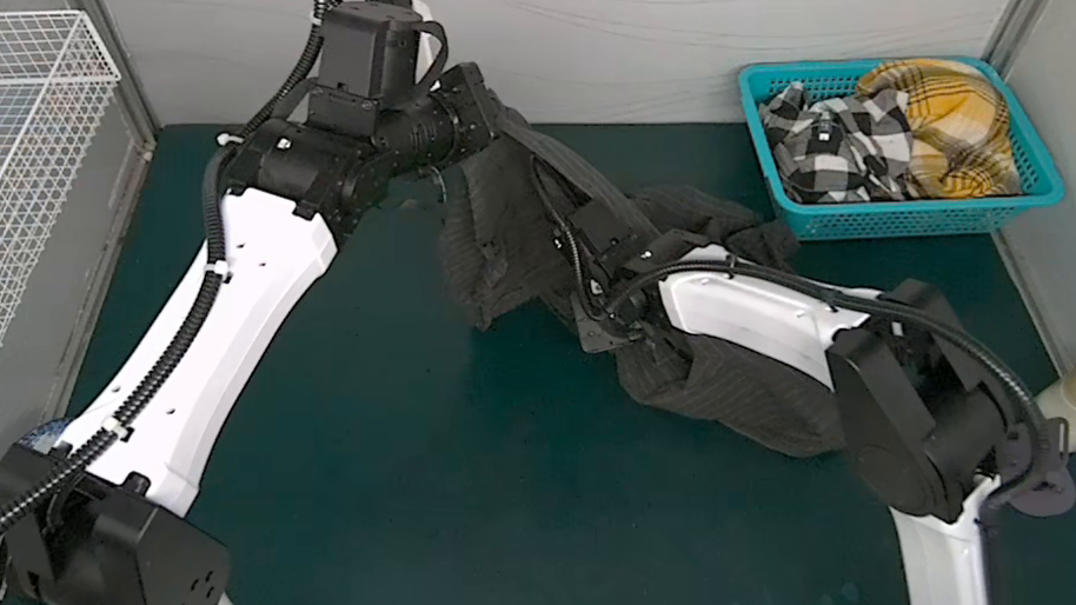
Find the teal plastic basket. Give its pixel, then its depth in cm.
(802, 220), 106.0 cm
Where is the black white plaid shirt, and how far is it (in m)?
(836, 150), 1.080 m
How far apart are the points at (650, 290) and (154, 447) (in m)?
0.39
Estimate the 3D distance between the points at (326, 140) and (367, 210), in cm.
5.4
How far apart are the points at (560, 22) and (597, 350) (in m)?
0.48
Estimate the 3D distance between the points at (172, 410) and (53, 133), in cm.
37.7
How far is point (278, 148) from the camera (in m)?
0.54
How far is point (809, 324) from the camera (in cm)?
58.6
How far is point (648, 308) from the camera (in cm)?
72.8
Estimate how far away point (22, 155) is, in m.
0.67
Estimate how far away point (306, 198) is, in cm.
51.3
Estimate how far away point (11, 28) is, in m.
0.78
